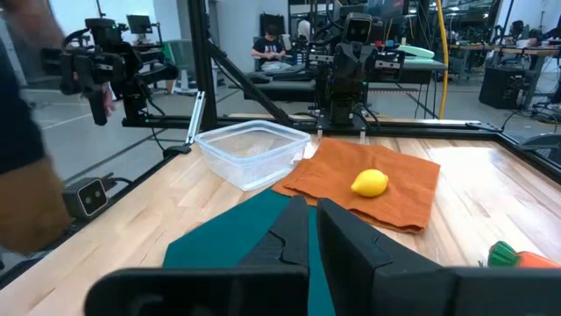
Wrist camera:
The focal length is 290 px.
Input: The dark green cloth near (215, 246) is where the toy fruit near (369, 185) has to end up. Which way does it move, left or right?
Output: Left
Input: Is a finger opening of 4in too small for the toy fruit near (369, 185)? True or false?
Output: False
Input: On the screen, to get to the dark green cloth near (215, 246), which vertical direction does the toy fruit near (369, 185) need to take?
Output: Down
